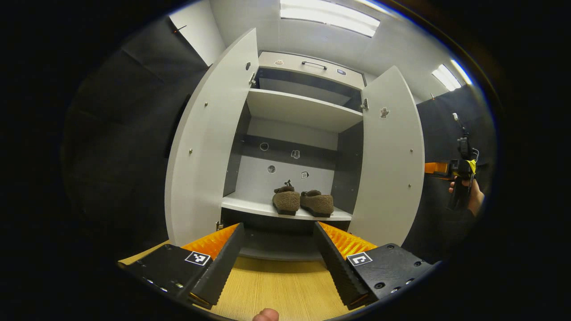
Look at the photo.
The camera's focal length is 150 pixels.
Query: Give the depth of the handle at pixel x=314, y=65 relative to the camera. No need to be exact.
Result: around 51 cm
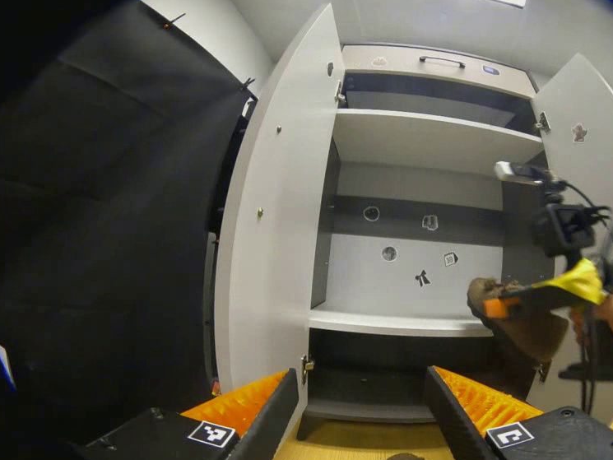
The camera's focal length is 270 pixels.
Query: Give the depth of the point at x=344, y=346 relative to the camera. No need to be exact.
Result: around 71 cm
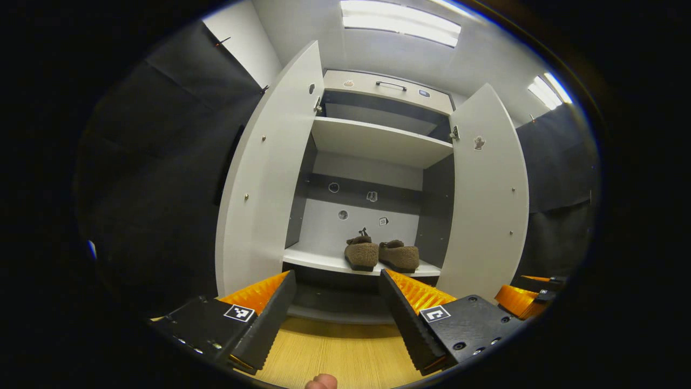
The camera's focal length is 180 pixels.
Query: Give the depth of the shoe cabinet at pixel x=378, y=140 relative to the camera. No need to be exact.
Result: around 57 cm
